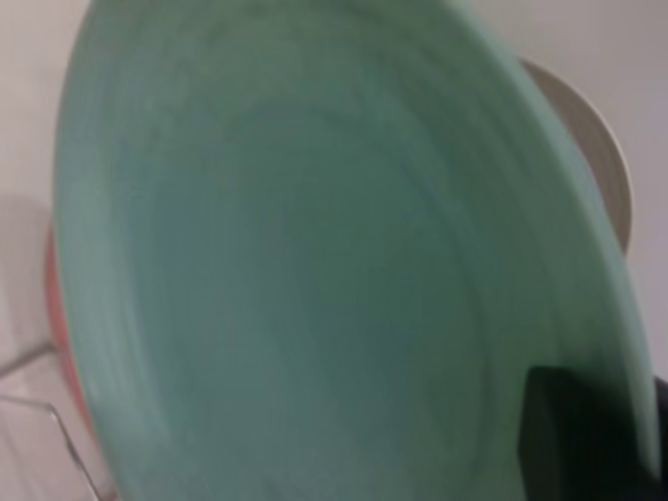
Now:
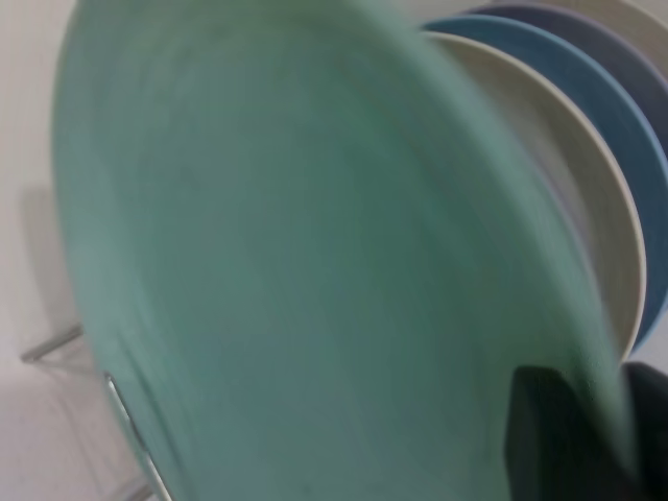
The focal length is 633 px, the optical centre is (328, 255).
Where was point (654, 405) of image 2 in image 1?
on the gripper
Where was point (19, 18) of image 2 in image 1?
out of view
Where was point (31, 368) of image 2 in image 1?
out of view
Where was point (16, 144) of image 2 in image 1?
out of view
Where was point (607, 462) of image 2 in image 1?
on the gripper
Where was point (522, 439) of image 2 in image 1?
on the gripper
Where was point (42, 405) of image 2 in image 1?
out of view
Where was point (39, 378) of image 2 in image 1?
out of view
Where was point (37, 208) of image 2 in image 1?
out of view
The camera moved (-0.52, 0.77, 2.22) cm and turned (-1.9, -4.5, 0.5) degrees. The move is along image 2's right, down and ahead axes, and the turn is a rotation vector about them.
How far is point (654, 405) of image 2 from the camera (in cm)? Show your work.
Match in image 1: it moves with the camera, so can't triangulate
Depth ≈ 10.9 cm
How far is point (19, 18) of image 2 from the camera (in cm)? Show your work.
Match in image 1: out of view, so can't triangulate
Depth ≈ 31.9 cm
